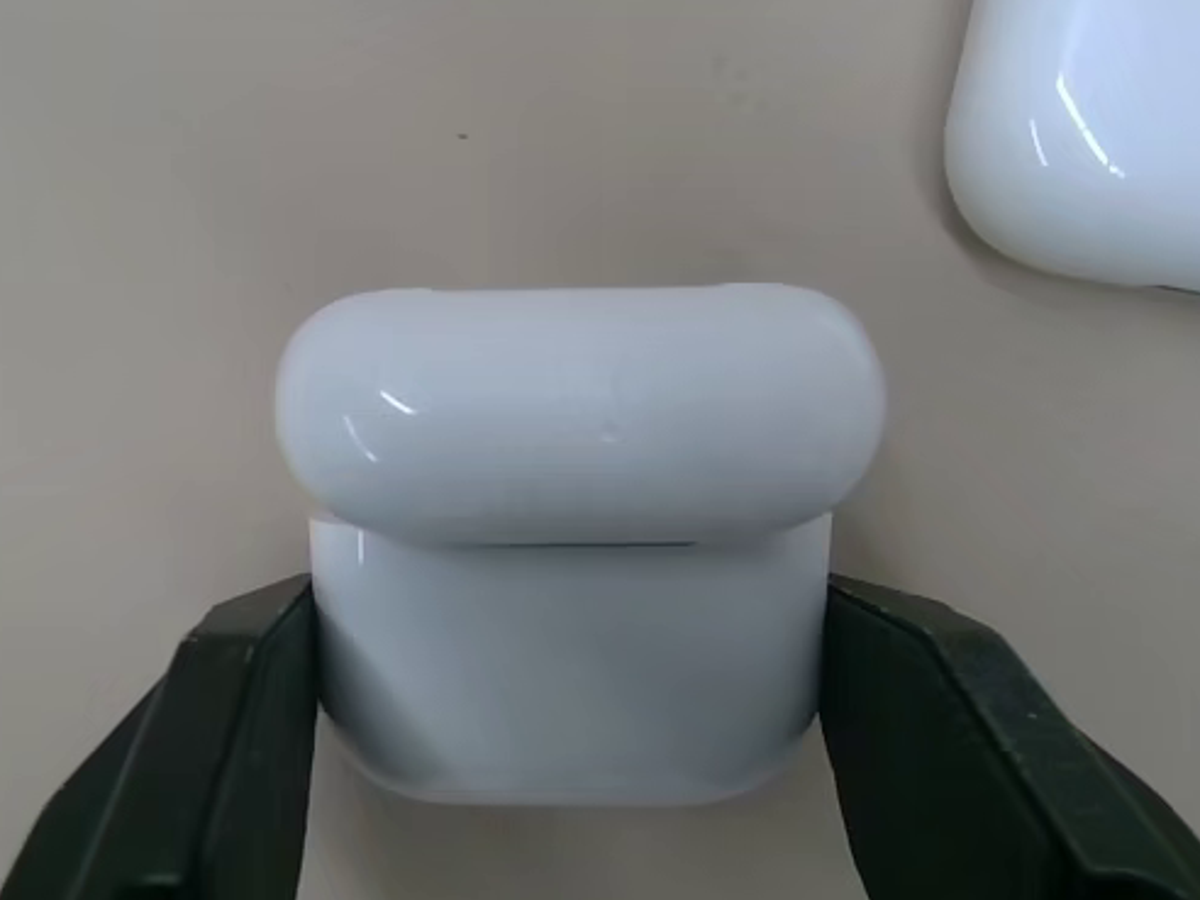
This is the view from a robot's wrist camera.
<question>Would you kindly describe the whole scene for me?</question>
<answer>Two dark gripper jaws reach in from the bottom of the view, on either side of a glossy white object with a rounded upper part. Part of another glossy white object is visible in the top right corner. The surface beneath them is plain and greyish beige.</answer>
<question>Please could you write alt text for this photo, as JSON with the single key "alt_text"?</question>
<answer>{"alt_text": "Dark gripper jaws on either side of a glossy white rounded object on a plain greyish-beige surface, with part of another white object in the top right corner"}</answer>
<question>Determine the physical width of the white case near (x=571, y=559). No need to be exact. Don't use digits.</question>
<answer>Two inches.</answer>
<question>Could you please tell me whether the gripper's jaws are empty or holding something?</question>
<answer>Holding something</answer>
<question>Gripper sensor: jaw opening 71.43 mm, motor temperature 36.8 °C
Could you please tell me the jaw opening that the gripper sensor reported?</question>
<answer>71.43 mm</answer>
